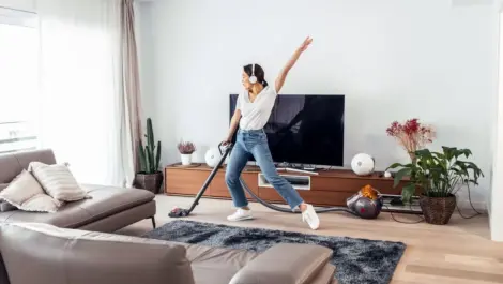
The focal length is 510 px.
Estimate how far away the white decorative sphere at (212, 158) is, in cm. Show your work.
Endpoints: (213, 147), (213, 167)
Physical span ~ 23.1 cm
Span in the image = 167 - 147 = 20 px
Distance from the camera = focal length * physical span / span in the image = 510 * 23.1 / 20 = 589.0 cm
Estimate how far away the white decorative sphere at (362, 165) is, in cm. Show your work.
Endpoints: (350, 164), (374, 164)
Physical span ~ 24.3 cm
Span in the image = 374 - 350 = 24 px
Distance from the camera = focal length * physical span / span in the image = 510 * 24.3 / 24 = 516.4 cm
